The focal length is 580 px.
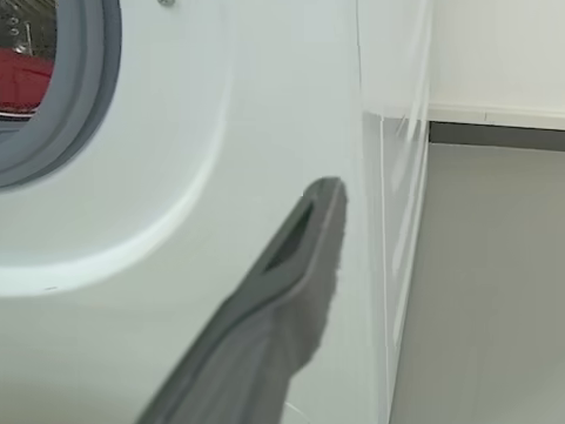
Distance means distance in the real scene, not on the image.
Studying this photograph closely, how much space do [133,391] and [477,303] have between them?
1.290 ft

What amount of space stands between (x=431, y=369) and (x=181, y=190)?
38.7cm

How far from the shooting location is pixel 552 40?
31.98 inches

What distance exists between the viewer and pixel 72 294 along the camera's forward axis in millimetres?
477

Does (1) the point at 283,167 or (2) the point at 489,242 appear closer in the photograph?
(1) the point at 283,167

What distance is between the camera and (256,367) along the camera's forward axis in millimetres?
79

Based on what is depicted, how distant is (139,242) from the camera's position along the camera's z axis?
436 millimetres

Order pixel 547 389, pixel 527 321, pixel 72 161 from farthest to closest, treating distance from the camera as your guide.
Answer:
pixel 527 321, pixel 547 389, pixel 72 161

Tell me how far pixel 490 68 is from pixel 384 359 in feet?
1.899

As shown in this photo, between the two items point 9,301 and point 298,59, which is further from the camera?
point 9,301

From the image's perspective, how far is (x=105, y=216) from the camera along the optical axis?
1.463 feet

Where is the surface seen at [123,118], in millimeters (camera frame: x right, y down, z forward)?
(-92, -58, 386)

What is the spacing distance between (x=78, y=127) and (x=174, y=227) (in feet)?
0.273

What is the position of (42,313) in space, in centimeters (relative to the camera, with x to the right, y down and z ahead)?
(-17.2, 7.4, 50.3)

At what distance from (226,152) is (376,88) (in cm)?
9.3

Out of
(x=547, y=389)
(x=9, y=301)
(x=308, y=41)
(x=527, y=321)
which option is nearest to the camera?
(x=308, y=41)

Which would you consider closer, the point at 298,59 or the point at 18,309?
the point at 298,59

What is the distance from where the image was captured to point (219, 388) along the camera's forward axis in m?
0.077

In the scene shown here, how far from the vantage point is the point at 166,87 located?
1.182ft

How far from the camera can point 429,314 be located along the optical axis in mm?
709

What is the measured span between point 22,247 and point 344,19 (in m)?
0.322

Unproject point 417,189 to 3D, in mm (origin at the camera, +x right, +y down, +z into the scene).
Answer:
(173, -28, 747)

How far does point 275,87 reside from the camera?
0.314 metres
